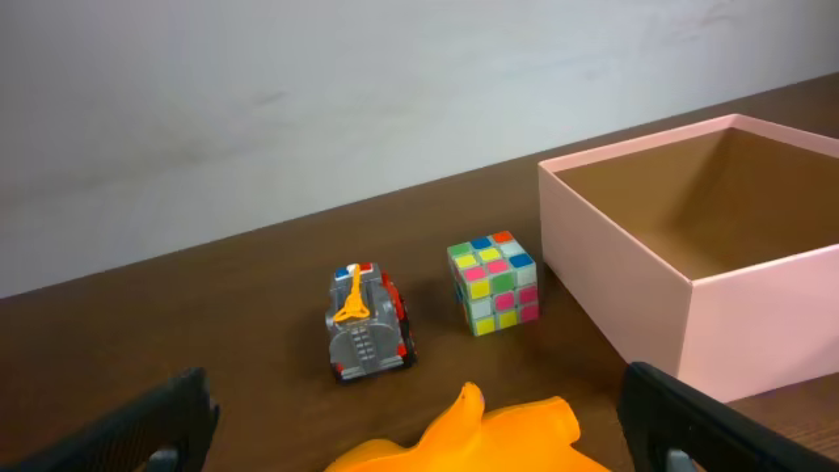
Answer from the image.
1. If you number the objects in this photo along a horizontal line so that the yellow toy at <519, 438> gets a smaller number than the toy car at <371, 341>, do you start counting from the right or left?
right
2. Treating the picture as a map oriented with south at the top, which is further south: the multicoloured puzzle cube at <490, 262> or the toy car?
the multicoloured puzzle cube
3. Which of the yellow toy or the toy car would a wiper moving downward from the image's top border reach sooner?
the toy car
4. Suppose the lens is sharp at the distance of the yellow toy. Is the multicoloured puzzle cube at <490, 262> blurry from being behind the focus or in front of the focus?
behind the focus
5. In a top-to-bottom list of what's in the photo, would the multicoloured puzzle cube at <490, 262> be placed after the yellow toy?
no
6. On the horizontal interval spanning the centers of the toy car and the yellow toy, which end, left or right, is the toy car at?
left
